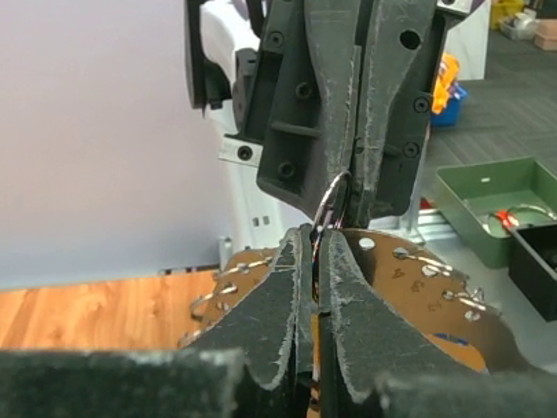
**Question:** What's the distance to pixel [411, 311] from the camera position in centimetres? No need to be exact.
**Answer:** 14 cm

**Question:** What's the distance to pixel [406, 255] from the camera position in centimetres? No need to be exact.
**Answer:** 15 cm

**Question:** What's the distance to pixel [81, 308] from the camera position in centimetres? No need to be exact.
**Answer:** 80 cm

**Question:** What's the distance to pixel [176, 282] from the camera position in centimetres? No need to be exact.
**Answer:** 85 cm

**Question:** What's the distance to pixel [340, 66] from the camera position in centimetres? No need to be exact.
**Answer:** 19 cm

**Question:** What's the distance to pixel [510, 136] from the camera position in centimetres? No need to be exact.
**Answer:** 326 cm

